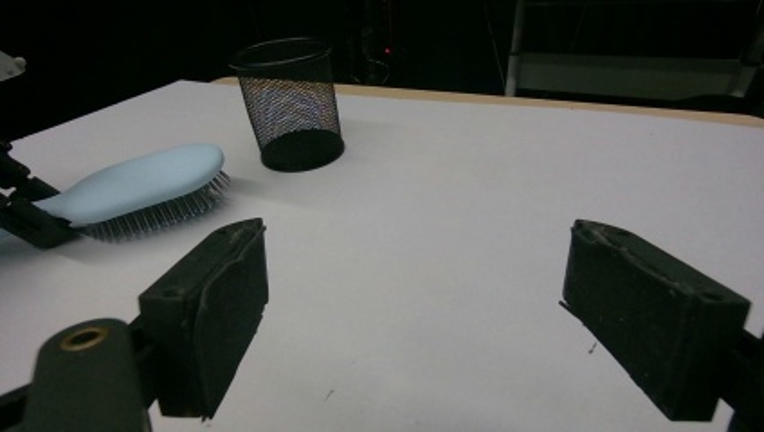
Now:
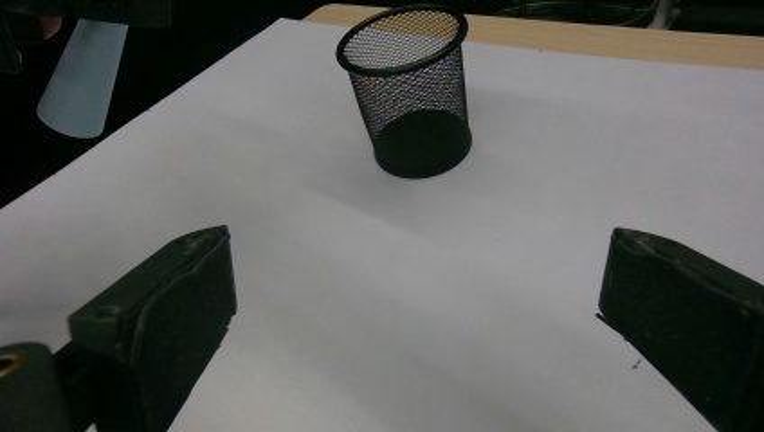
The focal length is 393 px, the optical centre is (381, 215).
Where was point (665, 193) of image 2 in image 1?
[484, 168]
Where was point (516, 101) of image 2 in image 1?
[380, 126]
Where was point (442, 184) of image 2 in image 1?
[320, 174]
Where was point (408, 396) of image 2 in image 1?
[285, 307]
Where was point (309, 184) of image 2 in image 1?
hidden
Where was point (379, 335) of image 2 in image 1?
hidden
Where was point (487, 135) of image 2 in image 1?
[357, 145]
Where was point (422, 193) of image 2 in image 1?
[303, 180]
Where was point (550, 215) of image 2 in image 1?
[405, 185]
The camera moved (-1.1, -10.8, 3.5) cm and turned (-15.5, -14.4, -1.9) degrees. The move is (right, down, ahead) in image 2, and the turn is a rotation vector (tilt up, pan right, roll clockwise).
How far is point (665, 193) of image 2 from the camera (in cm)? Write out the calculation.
In image 1: (484, 168)
Lens distortion: small
Corrected for the turn = (484, 168) rotated by (15.5, 14.4, 1.9) degrees = (617, 47)
Disparity in y = 47 - 193 = -146 px
Pixels from centre = 47 - 215 = -168 px
Depth = (focal length * move down - pixels from centre * move ahead) / disparity = (393 * (-10.8) - (-168) * 3.5) / (-146) = (-4244.4 - (-588)) / (-146) = -3656.4 / (-146) = 25.0 cm
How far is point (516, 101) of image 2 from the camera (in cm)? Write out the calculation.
In image 1: (380, 126)
Lens distortion: small
Corrected for the turn = (380, 126) rotated by (15.5, 14.4, 1.9) degrees = (492, -1)
Disparity in y = -1 - 101 = -102 px
Pixels from centre = -1 - 215 = -216 px
Depth = (focal length * move down - pixels from centre * move ahead) / disparity = (393 * (-10.8) - (-216) * 3.5) / (-102) = (-4244.4 - (-756)) / (-102) = -3488.4 / (-102) = 34.2 cm
